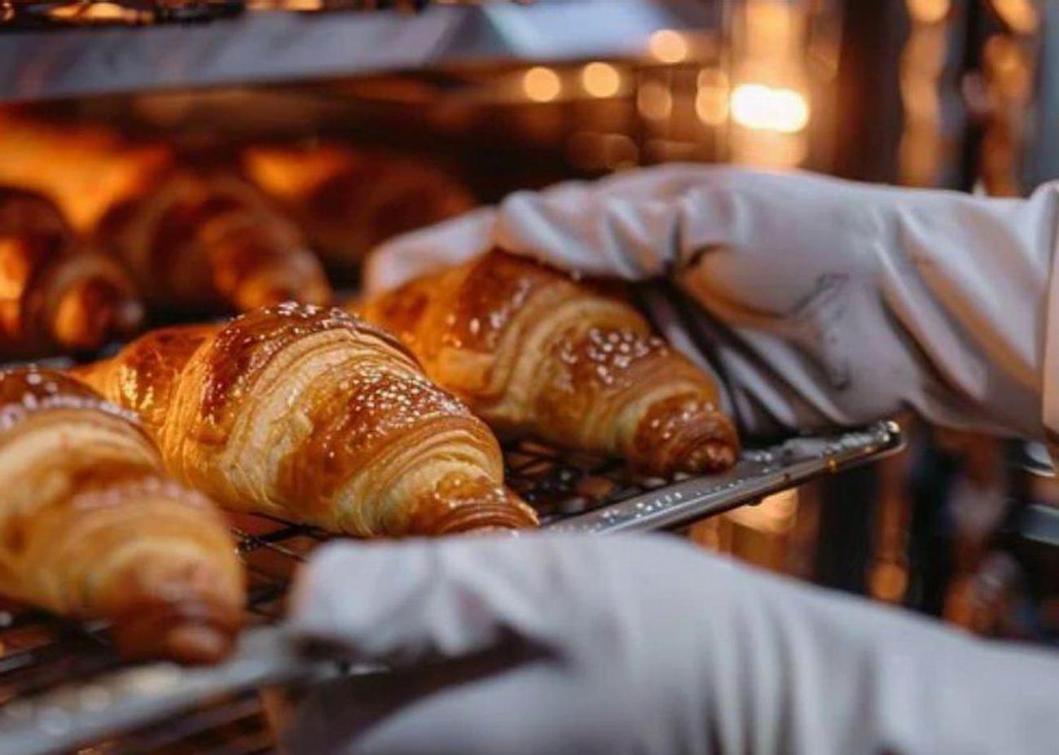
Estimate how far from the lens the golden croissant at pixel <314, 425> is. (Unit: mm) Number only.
644
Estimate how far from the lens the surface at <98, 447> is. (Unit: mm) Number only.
583
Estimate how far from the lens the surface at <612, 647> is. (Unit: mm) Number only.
523
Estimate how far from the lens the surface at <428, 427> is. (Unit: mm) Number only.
634
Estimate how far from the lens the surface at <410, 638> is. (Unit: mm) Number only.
521
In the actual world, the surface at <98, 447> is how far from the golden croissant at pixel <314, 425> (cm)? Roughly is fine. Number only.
8
